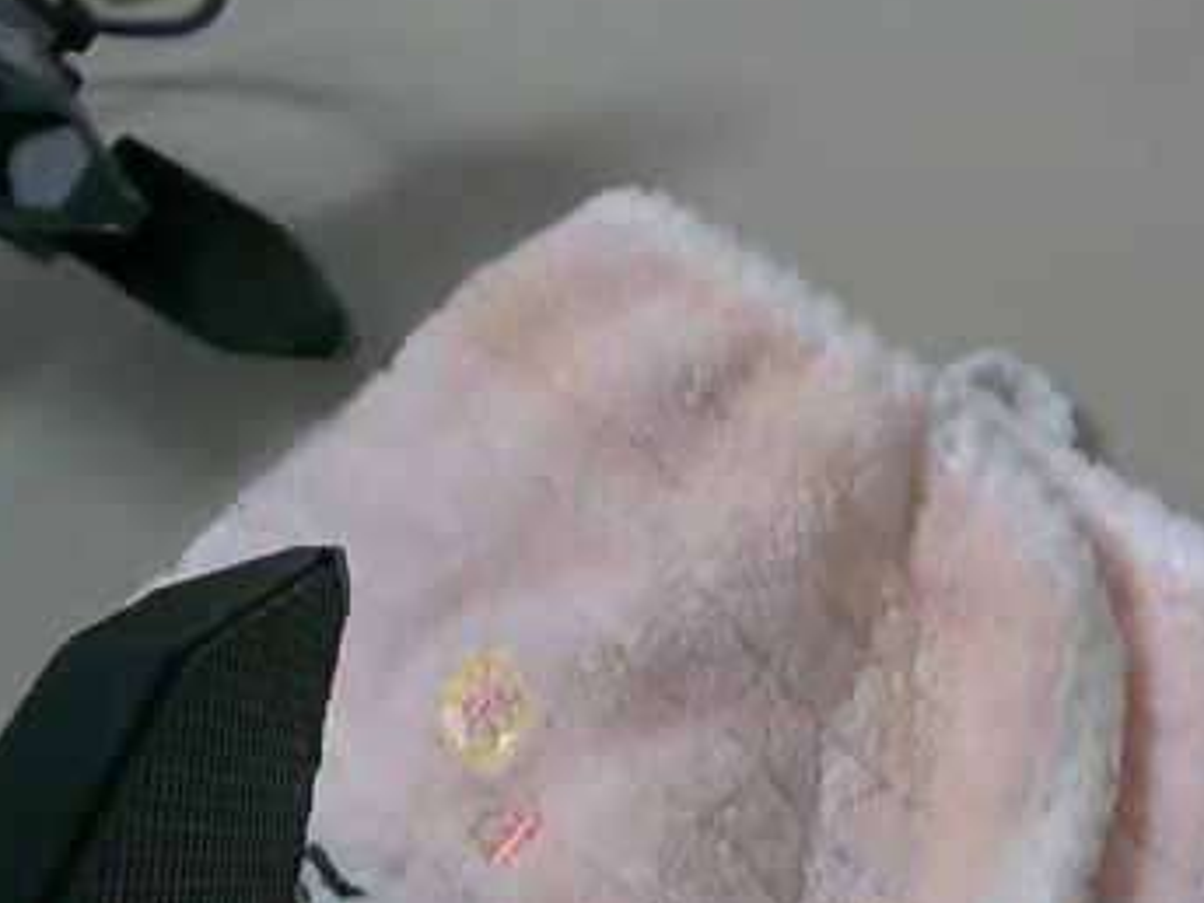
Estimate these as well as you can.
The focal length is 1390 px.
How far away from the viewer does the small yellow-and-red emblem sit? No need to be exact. 8 inches.
